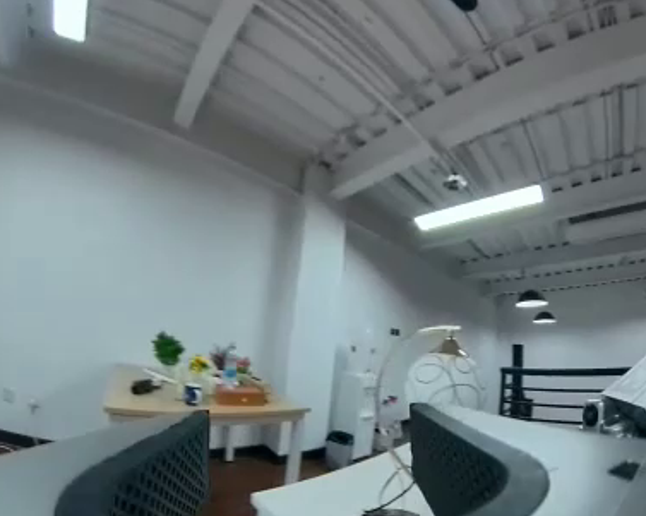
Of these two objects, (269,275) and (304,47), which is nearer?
(304,47)

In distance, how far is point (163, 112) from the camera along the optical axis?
6.249 ft

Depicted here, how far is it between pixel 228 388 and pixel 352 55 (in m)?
2.318

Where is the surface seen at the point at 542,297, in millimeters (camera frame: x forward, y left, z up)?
(3899, -4006, -641)

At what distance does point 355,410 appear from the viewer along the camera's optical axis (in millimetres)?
2310

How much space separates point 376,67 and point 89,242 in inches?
97.60

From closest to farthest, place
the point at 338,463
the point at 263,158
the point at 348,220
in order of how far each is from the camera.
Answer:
the point at 338,463 → the point at 263,158 → the point at 348,220

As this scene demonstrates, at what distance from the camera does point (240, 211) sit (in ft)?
7.840

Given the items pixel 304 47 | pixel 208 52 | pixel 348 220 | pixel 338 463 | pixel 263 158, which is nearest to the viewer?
pixel 208 52

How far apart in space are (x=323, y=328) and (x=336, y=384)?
0.793 metres

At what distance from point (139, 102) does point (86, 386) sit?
2.301 m

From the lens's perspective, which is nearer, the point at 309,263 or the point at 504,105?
the point at 504,105

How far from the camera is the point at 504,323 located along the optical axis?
5389mm

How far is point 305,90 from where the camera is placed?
200.1cm

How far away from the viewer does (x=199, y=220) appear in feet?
6.913

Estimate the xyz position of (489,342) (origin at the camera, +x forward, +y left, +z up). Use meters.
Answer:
(5.999, -4.433, -2.155)

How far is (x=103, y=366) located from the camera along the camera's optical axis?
142.2 cm

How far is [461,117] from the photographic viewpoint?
5.625ft

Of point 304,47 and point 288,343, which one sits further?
point 288,343

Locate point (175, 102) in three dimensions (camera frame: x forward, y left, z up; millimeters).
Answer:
(1984, 1309, 1438)

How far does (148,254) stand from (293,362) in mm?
1527

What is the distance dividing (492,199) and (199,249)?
2.639m

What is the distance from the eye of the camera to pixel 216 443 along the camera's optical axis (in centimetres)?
178.4
